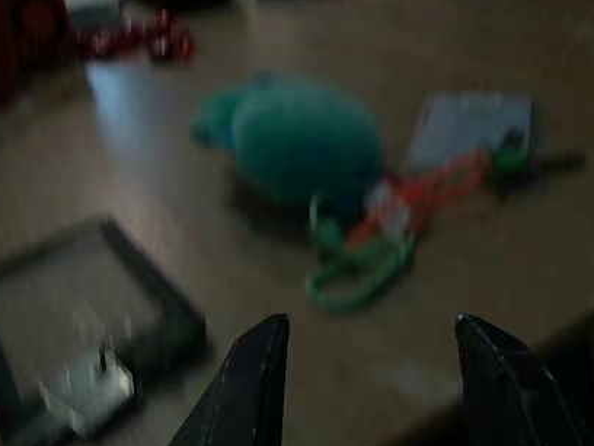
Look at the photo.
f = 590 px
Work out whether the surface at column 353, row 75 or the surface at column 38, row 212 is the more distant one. surface at column 353, row 75
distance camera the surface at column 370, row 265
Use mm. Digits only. 219
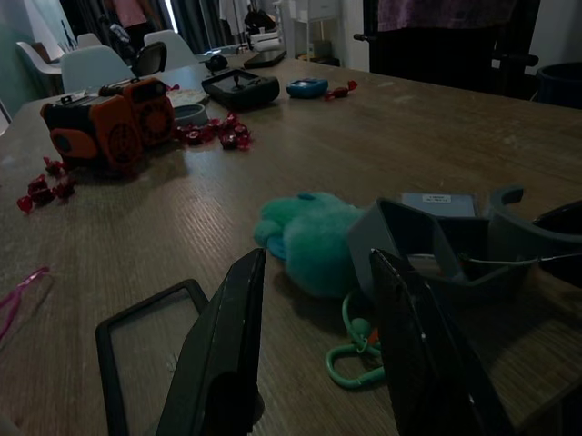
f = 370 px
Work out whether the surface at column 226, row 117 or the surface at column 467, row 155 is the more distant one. surface at column 226, row 117
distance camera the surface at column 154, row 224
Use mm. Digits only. 339
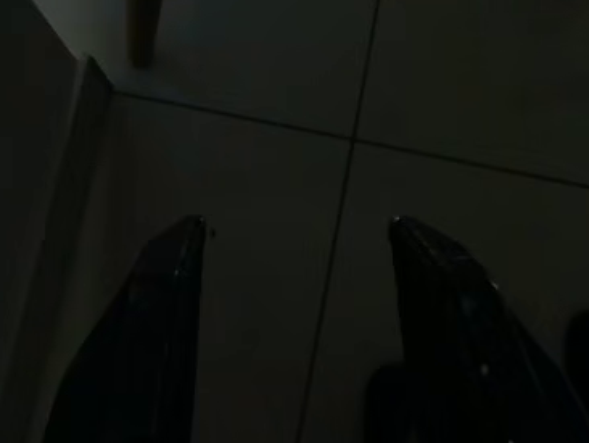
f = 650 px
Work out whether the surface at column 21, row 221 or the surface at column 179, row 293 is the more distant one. surface at column 21, row 221
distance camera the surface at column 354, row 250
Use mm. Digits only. 718
